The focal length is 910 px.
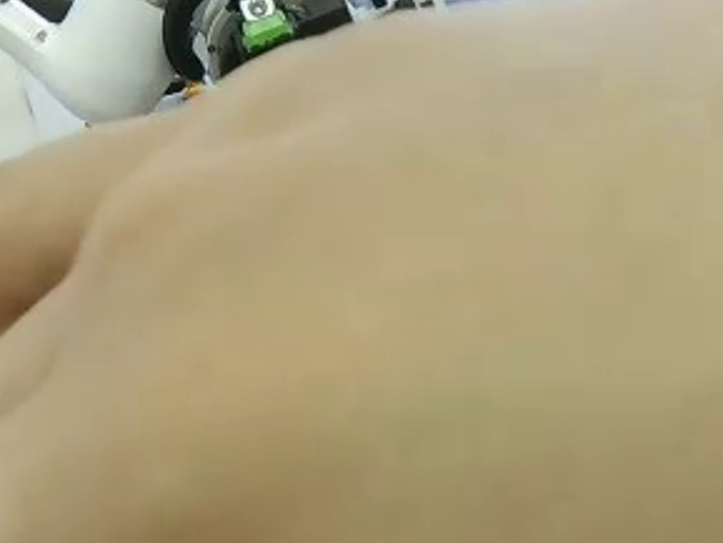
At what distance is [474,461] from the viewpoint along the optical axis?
66 millimetres

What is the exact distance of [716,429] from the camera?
0.064m

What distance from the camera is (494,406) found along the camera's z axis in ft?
0.217

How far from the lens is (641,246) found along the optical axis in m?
0.068

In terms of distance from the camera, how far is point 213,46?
1.989ft

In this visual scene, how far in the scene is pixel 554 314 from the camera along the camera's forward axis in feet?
0.222

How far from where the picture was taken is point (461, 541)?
0.065 meters

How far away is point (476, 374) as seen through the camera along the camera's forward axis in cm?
6.7

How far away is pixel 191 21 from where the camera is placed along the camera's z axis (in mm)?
629
